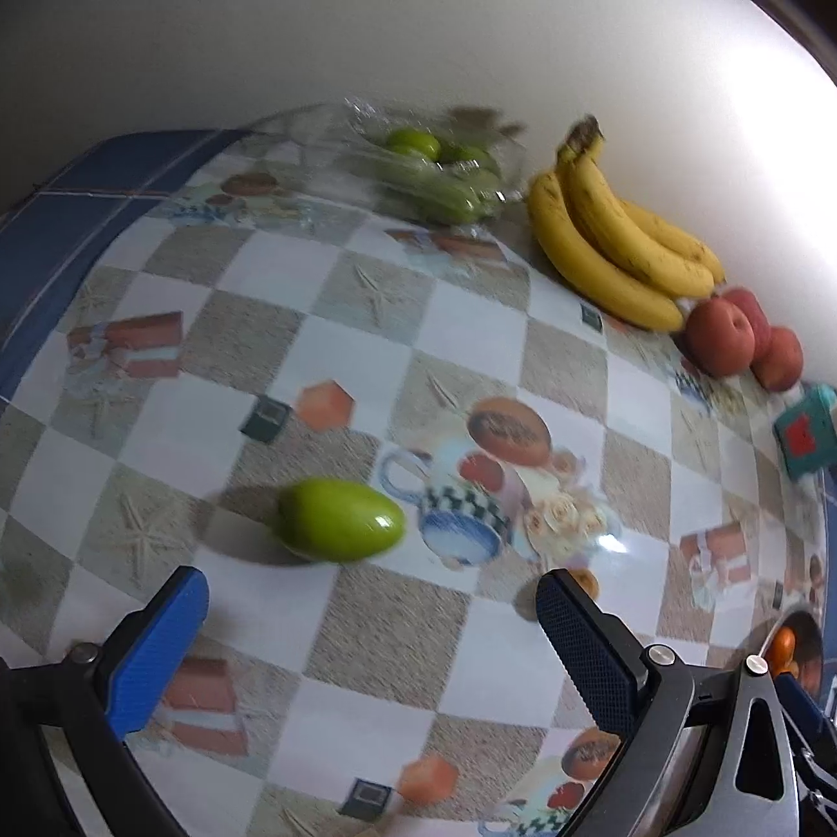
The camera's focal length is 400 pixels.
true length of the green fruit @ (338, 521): 5.4cm
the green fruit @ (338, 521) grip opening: 3.4cm
